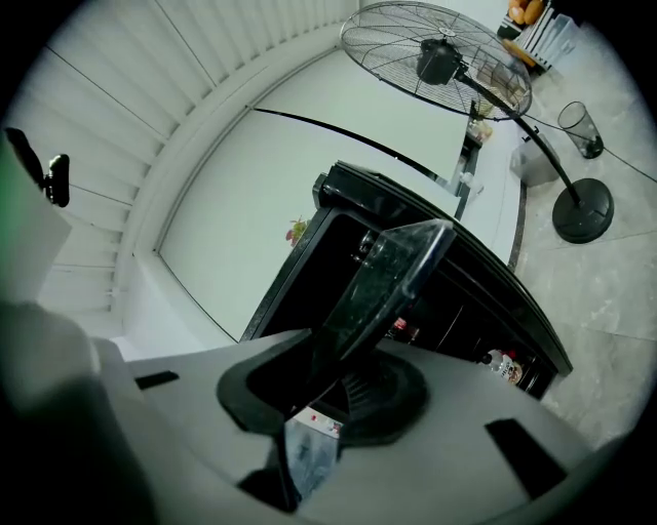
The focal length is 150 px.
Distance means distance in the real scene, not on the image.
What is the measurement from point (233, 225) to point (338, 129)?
1.076 meters

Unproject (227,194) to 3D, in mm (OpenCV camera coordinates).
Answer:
(-788, -493, 1049)

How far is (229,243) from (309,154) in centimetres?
86.4

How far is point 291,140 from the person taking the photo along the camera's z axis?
1.026 m

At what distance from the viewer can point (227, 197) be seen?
1.046 meters

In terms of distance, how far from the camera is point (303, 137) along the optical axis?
101.7 cm

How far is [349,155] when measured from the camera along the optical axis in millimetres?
964

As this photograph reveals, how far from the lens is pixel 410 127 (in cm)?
93.0

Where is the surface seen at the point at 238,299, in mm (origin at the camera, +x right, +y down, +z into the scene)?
(-617, 299, 970)

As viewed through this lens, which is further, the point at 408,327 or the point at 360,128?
the point at 360,128

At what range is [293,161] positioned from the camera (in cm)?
100.4

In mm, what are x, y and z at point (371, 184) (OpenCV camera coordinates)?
(60, -101, 198)

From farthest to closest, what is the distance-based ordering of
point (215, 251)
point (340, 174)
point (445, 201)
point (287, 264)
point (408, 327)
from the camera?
point (215, 251), point (445, 201), point (408, 327), point (287, 264), point (340, 174)

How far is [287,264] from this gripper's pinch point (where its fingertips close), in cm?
17.2

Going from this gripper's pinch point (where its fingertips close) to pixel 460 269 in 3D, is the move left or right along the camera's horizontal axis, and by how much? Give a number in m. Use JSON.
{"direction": "right", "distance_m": 0.214}

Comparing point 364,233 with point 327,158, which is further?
point 327,158

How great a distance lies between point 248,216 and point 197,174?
86.8cm

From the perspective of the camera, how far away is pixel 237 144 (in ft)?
3.583

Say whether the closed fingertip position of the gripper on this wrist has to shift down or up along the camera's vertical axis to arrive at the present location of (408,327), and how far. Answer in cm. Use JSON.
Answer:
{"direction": "down", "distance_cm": 18.5}

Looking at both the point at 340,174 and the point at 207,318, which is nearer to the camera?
the point at 340,174

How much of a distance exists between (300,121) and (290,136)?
189 millimetres

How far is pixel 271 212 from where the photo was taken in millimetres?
985

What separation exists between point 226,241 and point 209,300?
483 millimetres

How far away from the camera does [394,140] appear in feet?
3.075

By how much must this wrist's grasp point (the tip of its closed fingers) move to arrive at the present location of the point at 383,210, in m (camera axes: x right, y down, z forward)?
(0.085, -0.118, 0.100)

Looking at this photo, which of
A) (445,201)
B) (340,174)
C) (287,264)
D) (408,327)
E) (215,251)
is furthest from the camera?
(215,251)

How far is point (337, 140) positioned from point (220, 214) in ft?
3.430
